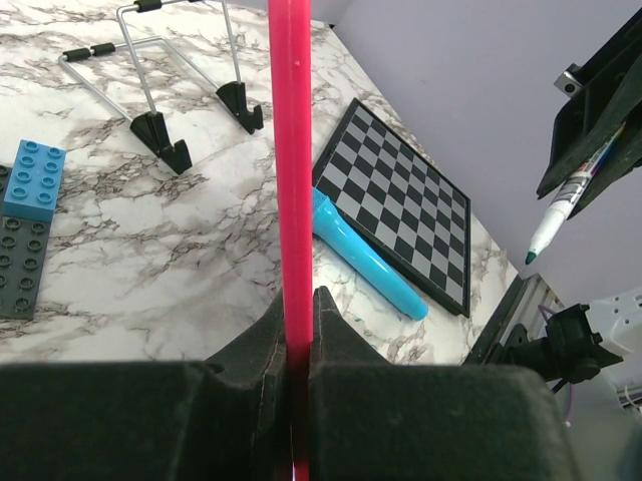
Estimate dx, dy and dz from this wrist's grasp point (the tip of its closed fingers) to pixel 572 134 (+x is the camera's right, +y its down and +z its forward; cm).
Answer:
(15.1, -8.3, 7.7)

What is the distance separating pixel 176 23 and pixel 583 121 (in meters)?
0.562

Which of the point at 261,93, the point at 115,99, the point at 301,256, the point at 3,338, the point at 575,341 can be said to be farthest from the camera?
the point at 261,93

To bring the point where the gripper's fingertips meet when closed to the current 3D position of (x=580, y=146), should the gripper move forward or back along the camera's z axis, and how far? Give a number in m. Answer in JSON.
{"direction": "forward", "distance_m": 0.054}

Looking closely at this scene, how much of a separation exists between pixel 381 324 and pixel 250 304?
183mm

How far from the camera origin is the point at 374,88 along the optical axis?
87.0cm

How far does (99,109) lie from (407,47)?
68.3 centimetres

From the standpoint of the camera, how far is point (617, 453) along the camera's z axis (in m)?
0.671

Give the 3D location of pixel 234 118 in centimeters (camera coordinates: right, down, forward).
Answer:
(-12.2, -17.3, 53.5)

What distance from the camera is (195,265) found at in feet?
1.269

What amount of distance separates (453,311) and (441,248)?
10.8 centimetres

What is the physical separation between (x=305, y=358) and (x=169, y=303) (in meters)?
0.305

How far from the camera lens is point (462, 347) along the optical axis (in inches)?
22.74

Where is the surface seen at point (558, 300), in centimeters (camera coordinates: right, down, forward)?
(51.5, 12.1, 85.5)

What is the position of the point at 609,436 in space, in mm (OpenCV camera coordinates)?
(505, 338, 687)

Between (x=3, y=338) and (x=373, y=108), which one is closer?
(x=3, y=338)

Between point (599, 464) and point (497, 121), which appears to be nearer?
point (599, 464)

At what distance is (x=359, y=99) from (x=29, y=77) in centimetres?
56.6

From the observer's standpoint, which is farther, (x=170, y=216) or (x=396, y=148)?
(x=396, y=148)

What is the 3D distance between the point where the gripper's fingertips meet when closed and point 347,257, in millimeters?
354

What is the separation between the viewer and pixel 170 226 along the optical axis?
39.2 cm

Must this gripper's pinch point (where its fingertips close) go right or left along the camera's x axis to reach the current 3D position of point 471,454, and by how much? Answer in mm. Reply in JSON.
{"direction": "right", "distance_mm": 17}

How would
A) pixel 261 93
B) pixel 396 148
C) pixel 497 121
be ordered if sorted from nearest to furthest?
1. pixel 261 93
2. pixel 396 148
3. pixel 497 121

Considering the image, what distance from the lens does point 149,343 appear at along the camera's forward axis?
1.067ft

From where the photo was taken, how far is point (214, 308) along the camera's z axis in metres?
0.376

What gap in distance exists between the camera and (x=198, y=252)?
0.396 meters

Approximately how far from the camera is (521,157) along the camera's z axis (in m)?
0.796
